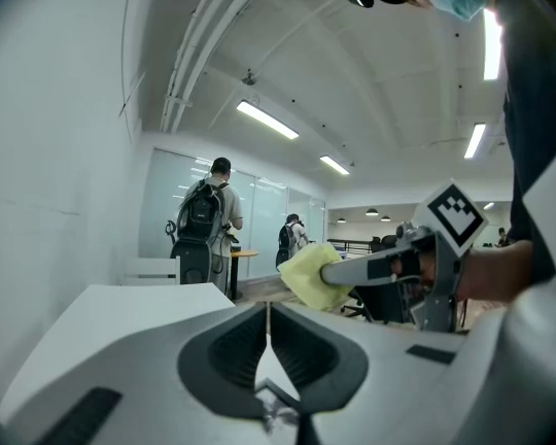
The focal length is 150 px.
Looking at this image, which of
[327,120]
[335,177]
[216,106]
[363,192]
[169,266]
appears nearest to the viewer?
[169,266]

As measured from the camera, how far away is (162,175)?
6.681 ft

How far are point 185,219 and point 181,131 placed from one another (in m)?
2.147

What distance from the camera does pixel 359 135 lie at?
3294 millimetres

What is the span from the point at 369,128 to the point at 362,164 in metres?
1.859

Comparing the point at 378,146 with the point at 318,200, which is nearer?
the point at 378,146

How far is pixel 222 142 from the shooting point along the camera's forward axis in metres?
2.737

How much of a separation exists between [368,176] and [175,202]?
5317mm

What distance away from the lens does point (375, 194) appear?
4.422 meters

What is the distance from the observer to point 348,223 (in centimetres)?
593.6

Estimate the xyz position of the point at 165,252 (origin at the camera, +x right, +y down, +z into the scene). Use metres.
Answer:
(-1.754, 0.469, 2.059)

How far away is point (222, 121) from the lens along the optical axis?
8.732 ft

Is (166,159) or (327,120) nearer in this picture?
(166,159)

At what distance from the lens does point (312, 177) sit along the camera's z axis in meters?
4.761

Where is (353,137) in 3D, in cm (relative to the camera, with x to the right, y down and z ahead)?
(190.5, -213.3, 343.3)

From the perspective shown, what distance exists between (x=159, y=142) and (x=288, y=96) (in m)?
2.407

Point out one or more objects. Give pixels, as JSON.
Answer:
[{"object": "cloth", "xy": [311, 276]}]

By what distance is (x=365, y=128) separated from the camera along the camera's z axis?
3009 millimetres
